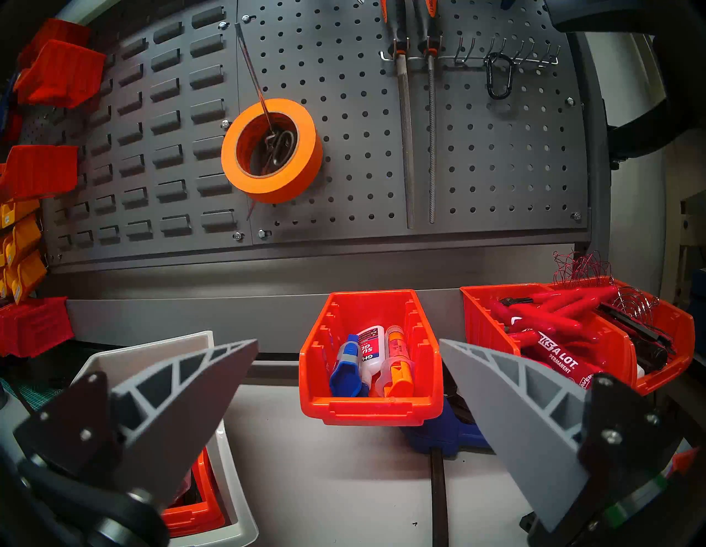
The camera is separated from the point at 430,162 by 31.8cm.
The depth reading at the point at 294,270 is 47.9cm.
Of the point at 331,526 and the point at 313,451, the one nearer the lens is the point at 331,526.
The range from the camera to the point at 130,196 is 37.4cm.
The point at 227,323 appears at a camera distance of 36.5cm.
